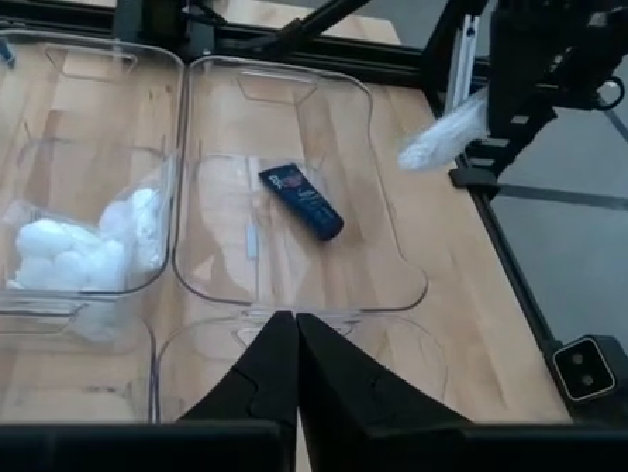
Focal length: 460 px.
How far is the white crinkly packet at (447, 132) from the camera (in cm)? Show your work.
True span: about 3.0 cm
Edge pixels: (438, 119), (461, 153)
Span in the image = sqrt((461 - 438)^2 + (153 - 119)^2) = 41 px
Distance = focal length * true span / span in the image = 460 * 3.0 / 41 = 33.7 cm
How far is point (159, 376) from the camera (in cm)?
34.2
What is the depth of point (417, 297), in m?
0.428
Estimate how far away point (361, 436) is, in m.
0.059
